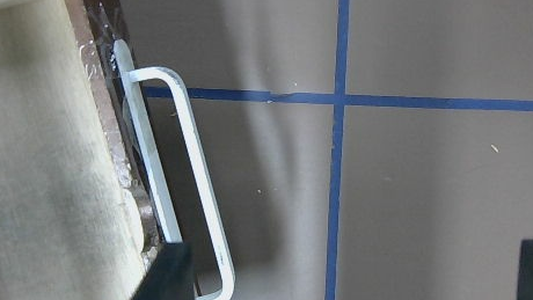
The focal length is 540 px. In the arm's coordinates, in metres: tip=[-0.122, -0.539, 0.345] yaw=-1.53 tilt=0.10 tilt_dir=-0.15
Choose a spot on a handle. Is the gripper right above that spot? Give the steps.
Handle: pixel (204, 177)
Going straight down, the gripper lands at: (329, 125)
Error right in the picture: about -0.095 m
Error up in the picture: about -0.024 m
Picture right, in the arm's axes = (cos(yaw), sin(yaw)) = (cos(-1.53), sin(-1.53)) = (0.041, -0.999)
Picture up, in the arm's axes = (-sin(yaw), cos(yaw)) = (0.999, 0.041)
Move = error right * picture right + error up * picture up = -0.095 * (0.041, -0.999) + (-0.024) * (0.999, 0.041) = (-0.028, 0.094) m
New position = tip + move = (-0.122, -0.539) + (-0.028, 0.094) = (-0.150, -0.445) m
Distance to move = sqrt((-0.028)^2 + 0.094^2) = 0.098 m
Lined up (within 0.02 m)? 0.098 >= 0.02, so no
